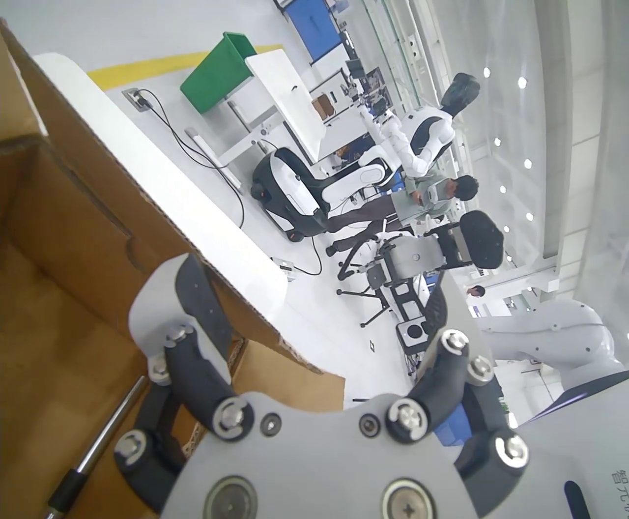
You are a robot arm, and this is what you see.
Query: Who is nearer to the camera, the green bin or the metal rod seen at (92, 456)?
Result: The metal rod
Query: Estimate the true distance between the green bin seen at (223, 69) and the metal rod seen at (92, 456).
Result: 179.6 centimeters
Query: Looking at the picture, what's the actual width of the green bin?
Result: 24.0 centimeters
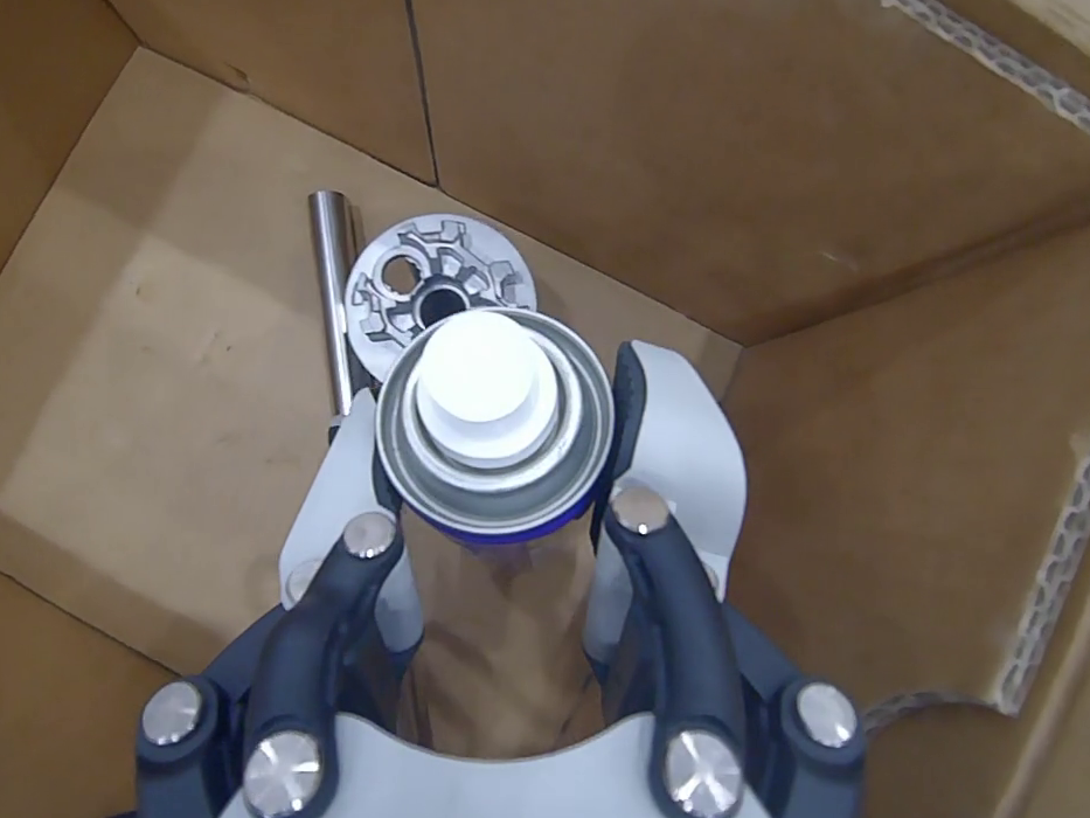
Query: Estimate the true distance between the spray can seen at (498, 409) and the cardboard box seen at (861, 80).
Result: 8.5 centimeters
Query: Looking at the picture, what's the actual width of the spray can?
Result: 4.2 centimeters
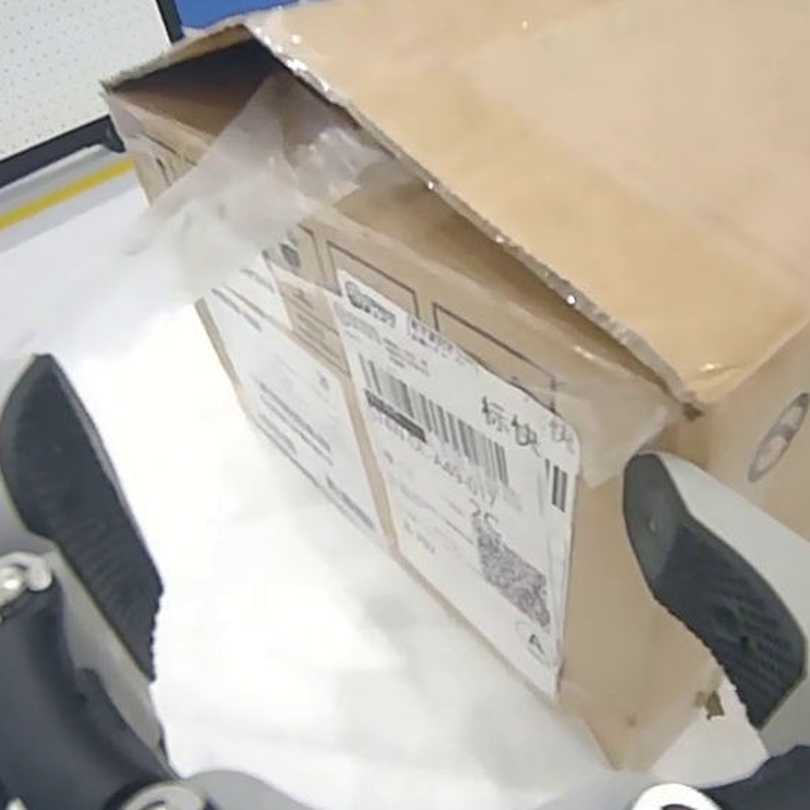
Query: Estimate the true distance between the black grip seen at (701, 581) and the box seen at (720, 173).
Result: 6.6 centimeters
